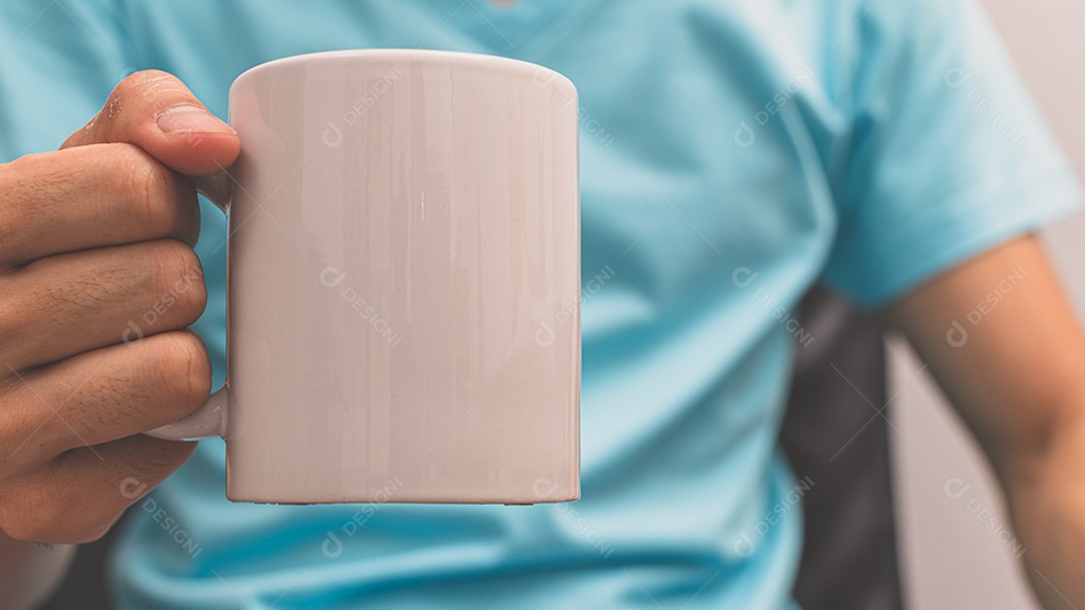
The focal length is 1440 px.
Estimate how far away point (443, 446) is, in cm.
33.6
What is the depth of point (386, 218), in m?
0.33
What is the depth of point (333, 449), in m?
0.34
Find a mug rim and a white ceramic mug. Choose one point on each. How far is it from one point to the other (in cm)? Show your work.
Mug rim: pixel (406, 56), depth ≈ 32.7 cm
White ceramic mug: pixel (402, 283), depth ≈ 33.2 cm
Difference in the image plane ≈ 5.1 cm
Depth difference = 33.2 - 32.7 = 0.5 cm
Total distance = sqrt(difference in the image plane^2 + depth difference^2) = sqrt(5.1^2 + 0.5^2) = 5.1 cm
